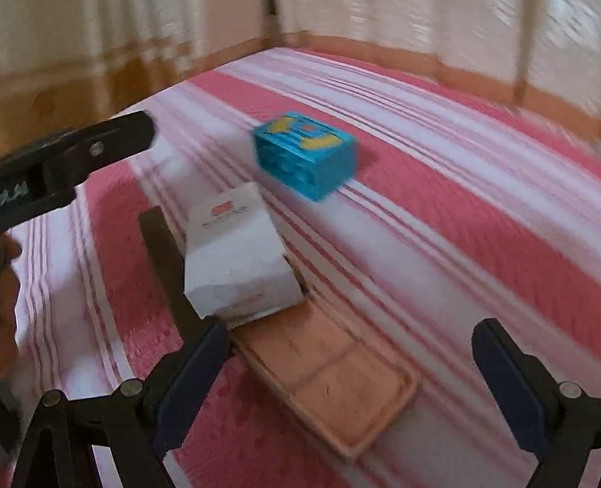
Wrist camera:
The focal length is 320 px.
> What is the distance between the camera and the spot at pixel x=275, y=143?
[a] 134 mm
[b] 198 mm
[b] 198 mm
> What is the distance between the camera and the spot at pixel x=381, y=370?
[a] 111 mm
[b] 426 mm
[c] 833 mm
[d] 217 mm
[a] 111 mm
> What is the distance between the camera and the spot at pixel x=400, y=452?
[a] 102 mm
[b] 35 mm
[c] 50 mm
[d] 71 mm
[a] 102 mm
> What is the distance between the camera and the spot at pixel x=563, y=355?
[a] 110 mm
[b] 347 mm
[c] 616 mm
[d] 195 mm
[a] 110 mm
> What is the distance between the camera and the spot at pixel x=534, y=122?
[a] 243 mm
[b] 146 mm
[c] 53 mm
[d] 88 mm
[a] 243 mm
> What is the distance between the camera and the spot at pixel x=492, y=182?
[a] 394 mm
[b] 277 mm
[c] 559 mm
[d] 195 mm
[d] 195 mm
